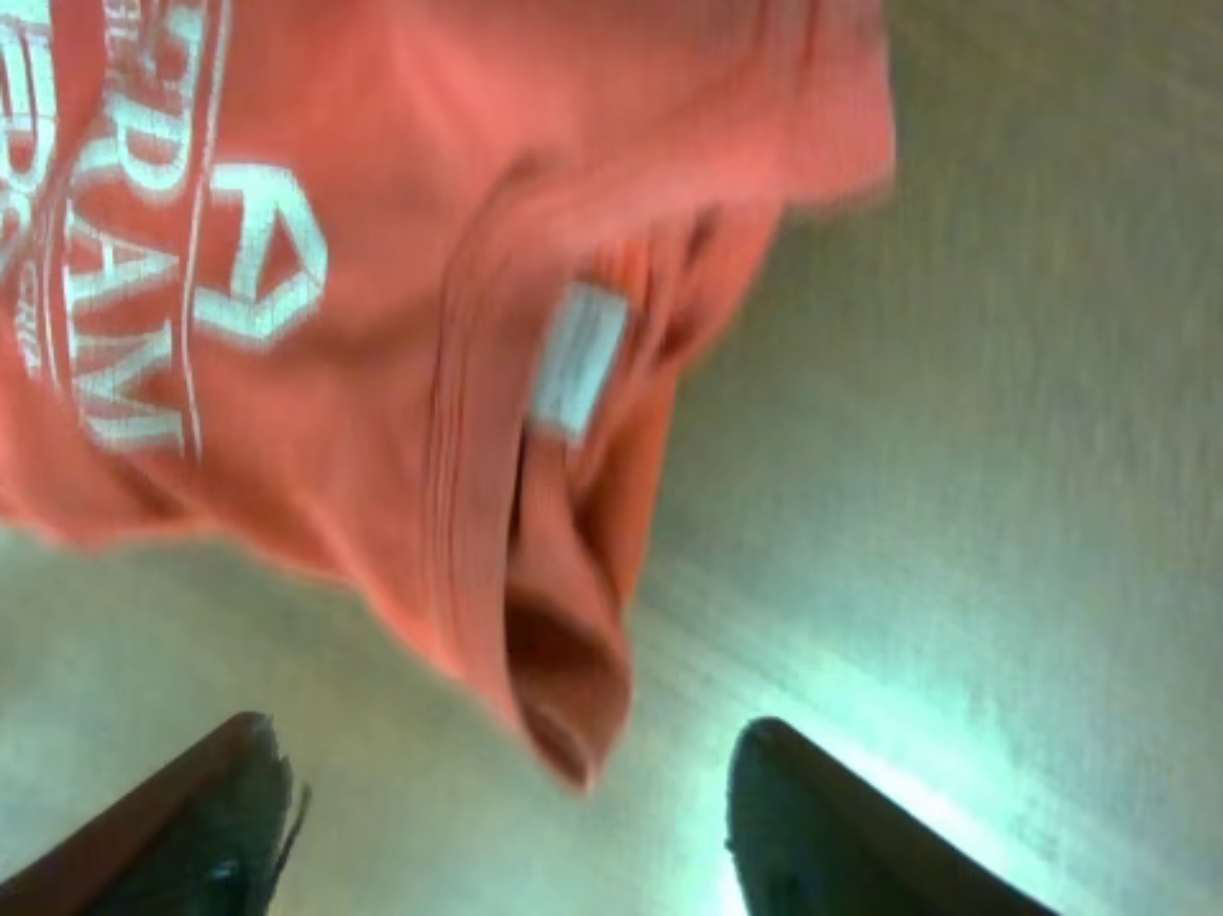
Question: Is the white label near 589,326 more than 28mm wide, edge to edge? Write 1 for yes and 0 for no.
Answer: 0

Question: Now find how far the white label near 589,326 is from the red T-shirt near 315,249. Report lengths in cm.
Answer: 6.4cm

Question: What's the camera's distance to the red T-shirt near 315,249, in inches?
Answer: 7.3in

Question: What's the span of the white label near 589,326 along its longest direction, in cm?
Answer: 3.3cm

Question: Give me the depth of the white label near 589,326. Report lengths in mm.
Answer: 182mm

